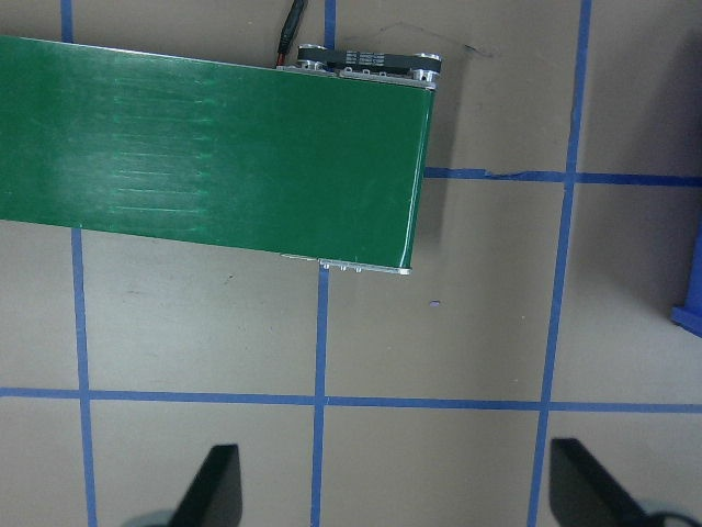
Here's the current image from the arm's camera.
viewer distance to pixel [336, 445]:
54 centimetres
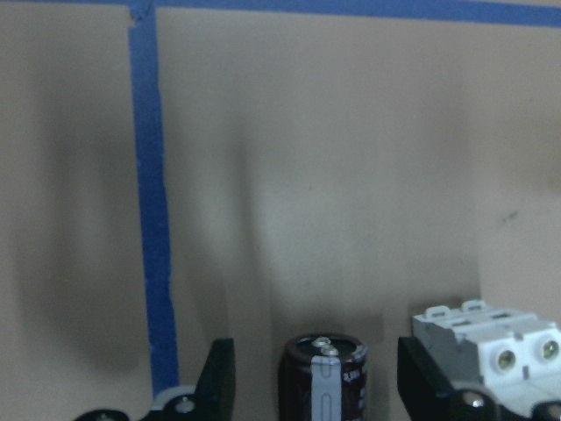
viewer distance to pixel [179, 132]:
15 centimetres
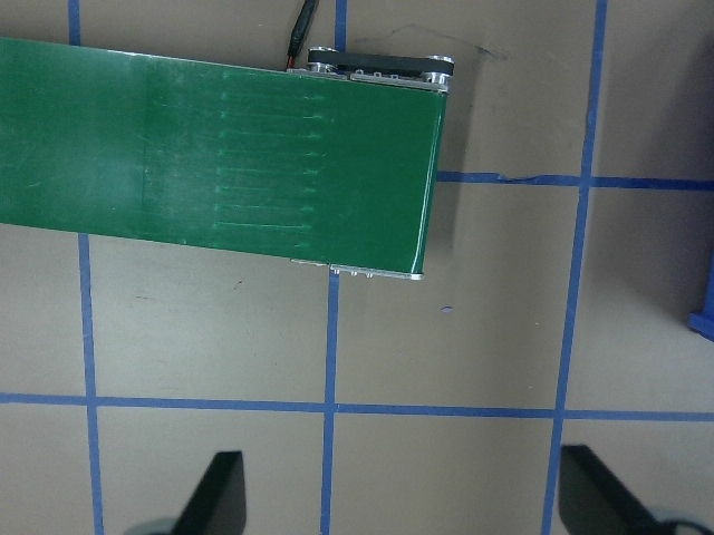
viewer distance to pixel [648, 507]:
56 centimetres
